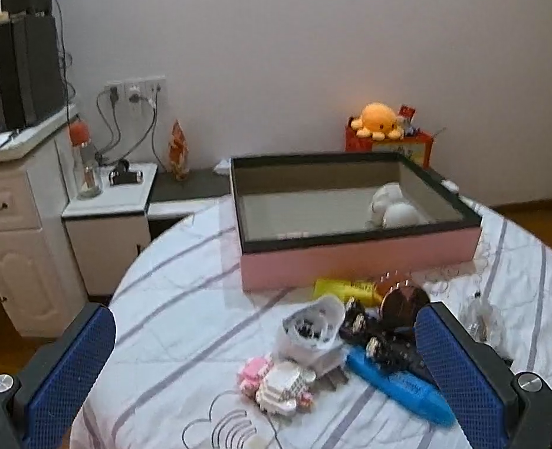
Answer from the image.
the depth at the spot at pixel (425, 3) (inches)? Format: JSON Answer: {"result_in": 50.5}
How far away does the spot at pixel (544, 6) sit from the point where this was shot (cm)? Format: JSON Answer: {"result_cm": 133.6}
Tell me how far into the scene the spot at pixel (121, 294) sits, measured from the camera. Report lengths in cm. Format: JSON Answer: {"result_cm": 35.5}
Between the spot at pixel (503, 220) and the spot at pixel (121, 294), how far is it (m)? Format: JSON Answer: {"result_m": 0.537}
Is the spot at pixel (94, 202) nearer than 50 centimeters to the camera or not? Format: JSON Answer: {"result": false}
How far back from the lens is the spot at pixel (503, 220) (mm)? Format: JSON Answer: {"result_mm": 485}
